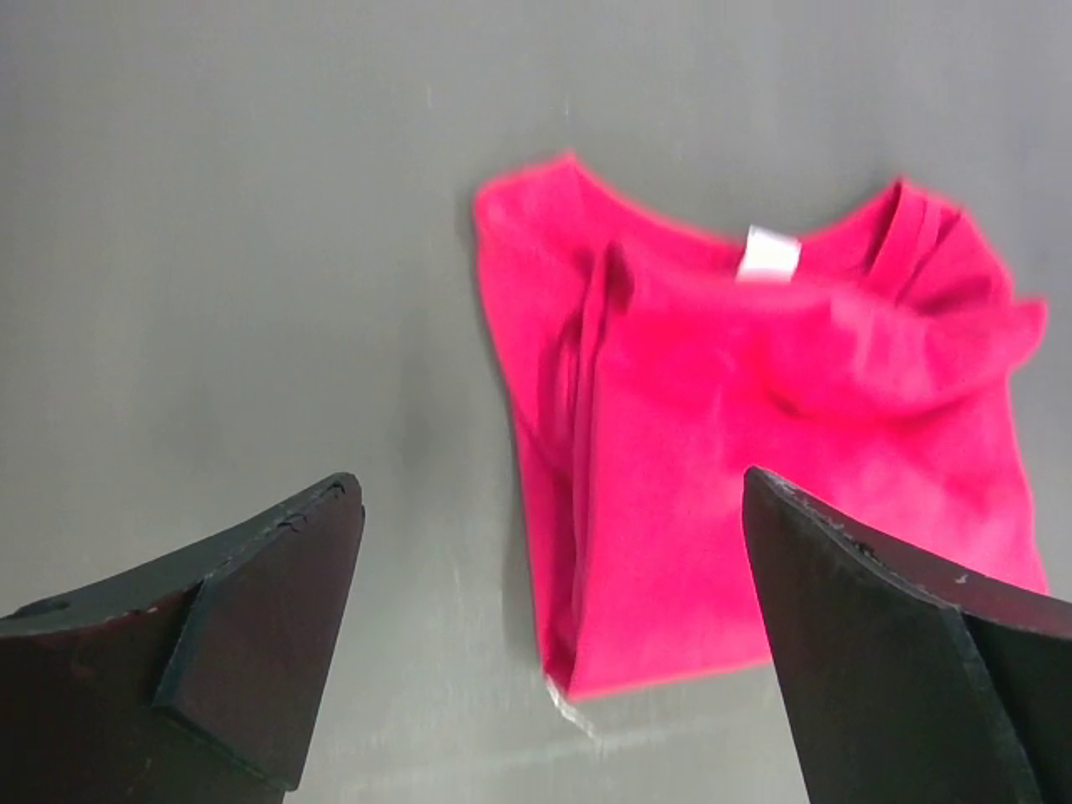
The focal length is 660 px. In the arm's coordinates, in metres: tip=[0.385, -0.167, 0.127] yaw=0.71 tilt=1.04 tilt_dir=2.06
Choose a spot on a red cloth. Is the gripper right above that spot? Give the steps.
Red cloth: pixel (664, 376)
Spot straight below the gripper: (455, 488)
Gap right in the picture ~ 0.068 m
Gap up in the picture ~ 0.041 m
Picture right, in the arm's axes = (cos(yaw), sin(yaw)) = (cos(0.71), sin(0.71)) = (0.758, 0.652)
Picture up, in the arm's axes = (-sin(yaw), cos(yaw)) = (-0.652, 0.758)
Move = gap right * picture right + gap up * picture up = 0.068 * (0.758, 0.652) + 0.041 * (-0.652, 0.758) = (0.025, 0.075) m
Target = tip + move = (0.385, -0.167) + (0.025, 0.075) = (0.410, -0.092) m
Length of the move = sqrt(0.025**2 + 0.075**2) = 0.079 m
Lined up (within 0.02 m)? 0.079 >= 0.02, so no
